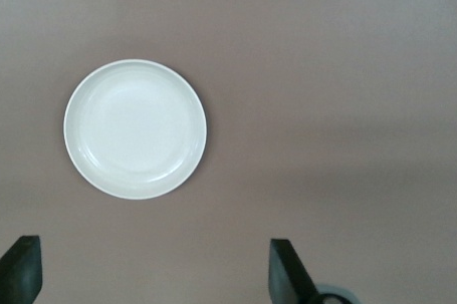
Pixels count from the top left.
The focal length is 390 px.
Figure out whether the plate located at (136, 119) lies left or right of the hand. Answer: left
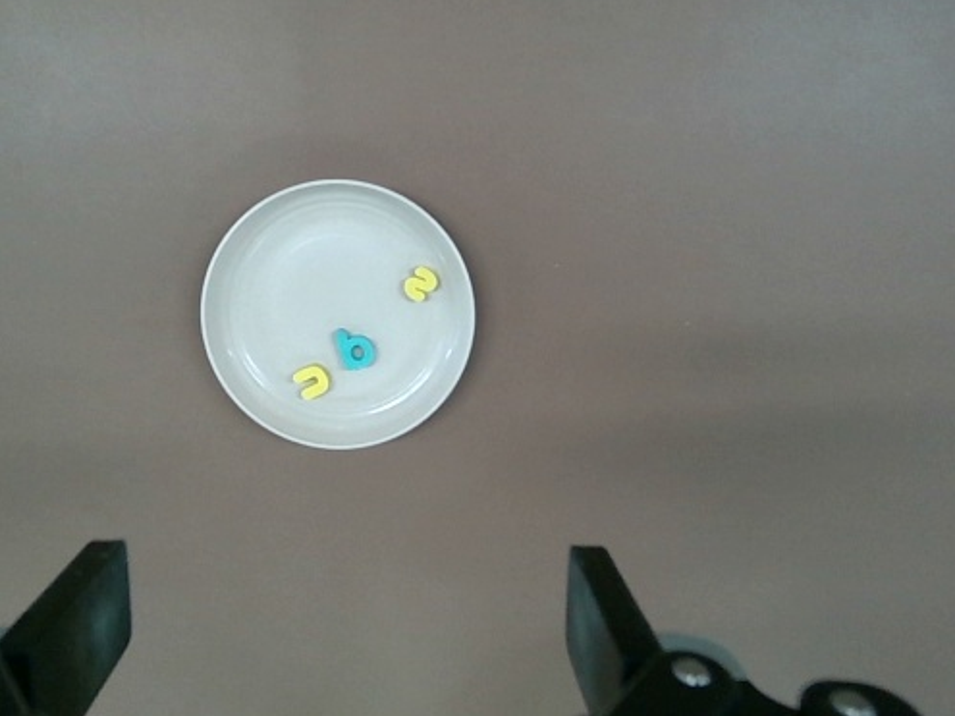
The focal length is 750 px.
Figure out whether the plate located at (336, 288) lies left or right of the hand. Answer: left
